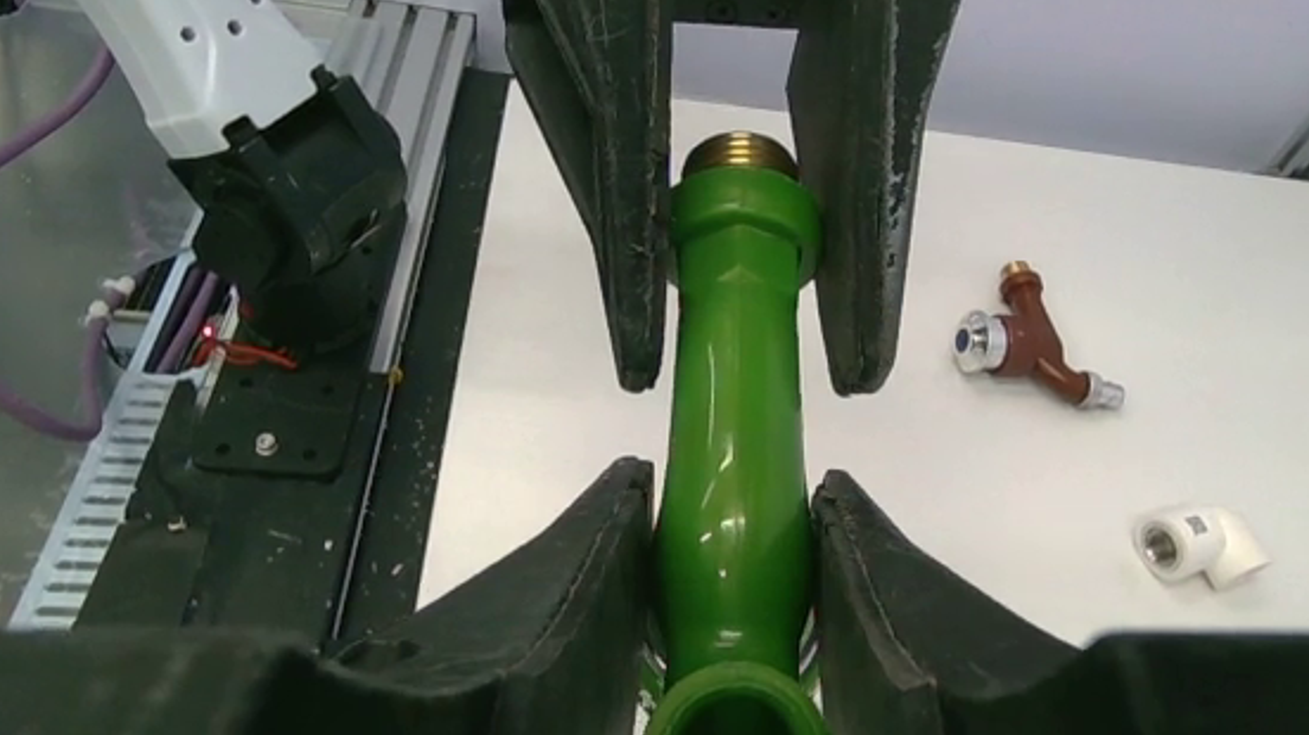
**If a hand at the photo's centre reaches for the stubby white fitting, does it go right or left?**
Right

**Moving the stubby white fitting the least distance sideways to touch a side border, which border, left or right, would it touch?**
Right

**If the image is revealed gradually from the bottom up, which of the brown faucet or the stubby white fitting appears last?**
The brown faucet

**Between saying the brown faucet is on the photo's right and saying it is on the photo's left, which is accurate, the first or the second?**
The first

